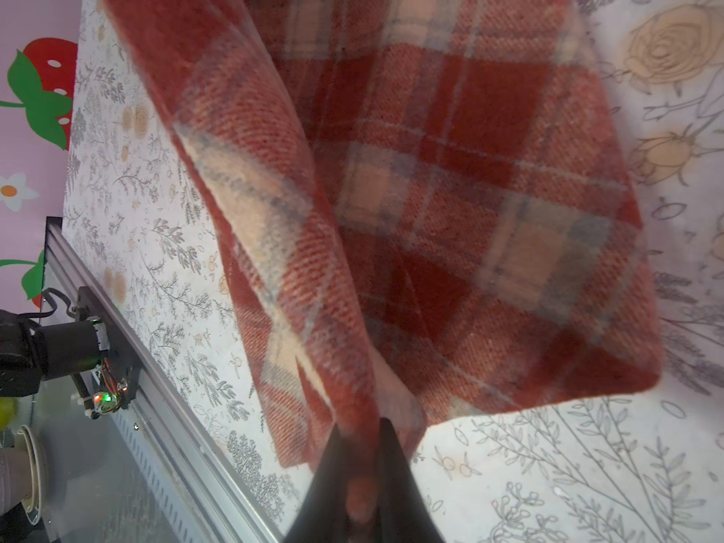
(1) The surface at (616, 480) — depth (meters)?
Solution: Around 0.134 m.
(2) The surface at (38, 515) — depth (meters)?
Solution: Around 0.611 m.
(3) The surface at (556, 130) — depth (meters)?
Solution: Around 0.129 m.
(4) The surface at (74, 433) — depth (meters)?
Solution: Around 0.525 m.
(5) The surface at (453, 522) — depth (meters)?
Solution: Around 0.173 m.
(6) The surface at (683, 69) — depth (meters)?
Solution: Around 0.115 m.
(7) Find the depth of the surface at (708, 334). [meters]
Solution: Depth: 0.116 m.
